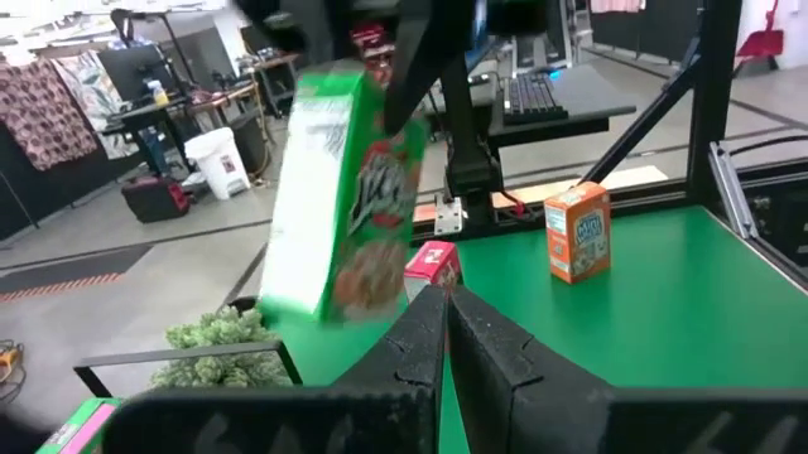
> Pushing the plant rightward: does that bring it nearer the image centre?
yes
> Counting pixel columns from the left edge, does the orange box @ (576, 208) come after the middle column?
yes
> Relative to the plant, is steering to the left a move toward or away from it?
toward
